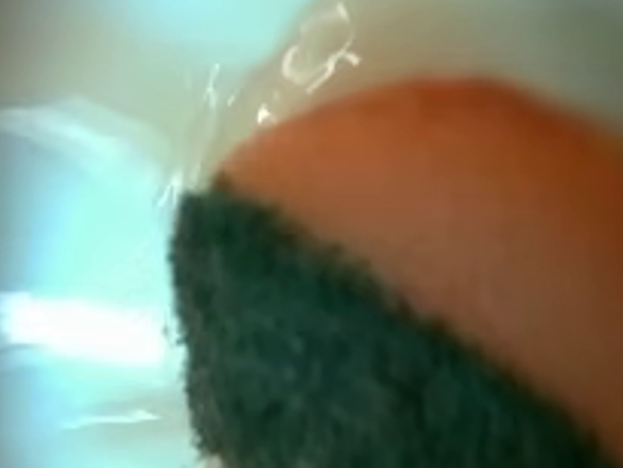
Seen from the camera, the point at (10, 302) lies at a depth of ten centimetres.
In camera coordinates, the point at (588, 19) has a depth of nine centimetres.
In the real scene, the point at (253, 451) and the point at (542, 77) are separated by four centimetres, point to point.
